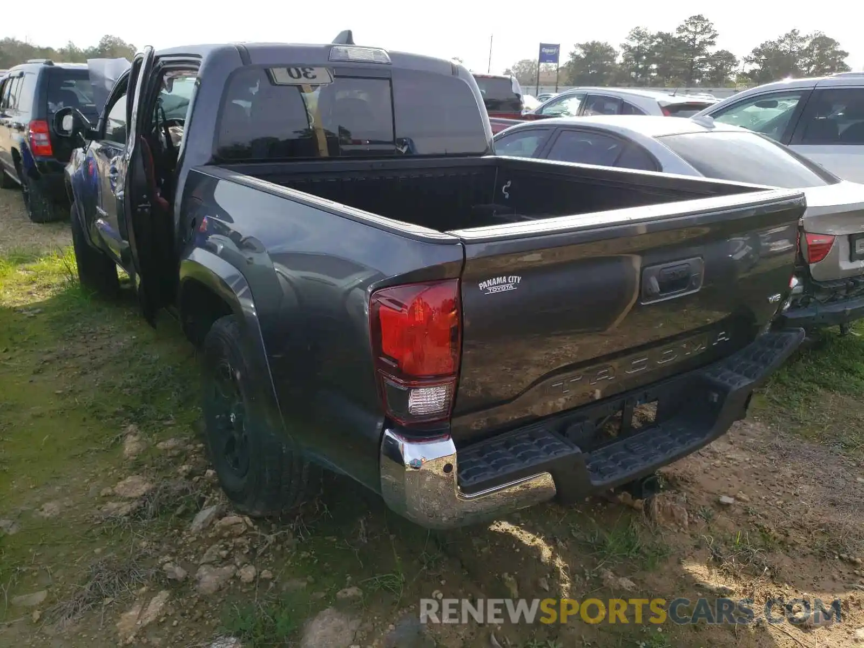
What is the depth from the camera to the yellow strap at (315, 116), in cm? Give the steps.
Opposite edges: (311, 85), (320, 157)
True span across the line of sight ≈ 38.8 cm
Apparent span = √((320 − 311)² + (157 − 85)²) = 73 px
Focal length ≈ 650 px
Depth = focal length × true span ÷ apparent span = 650 × 38.8 ÷ 73 = 345.5 cm
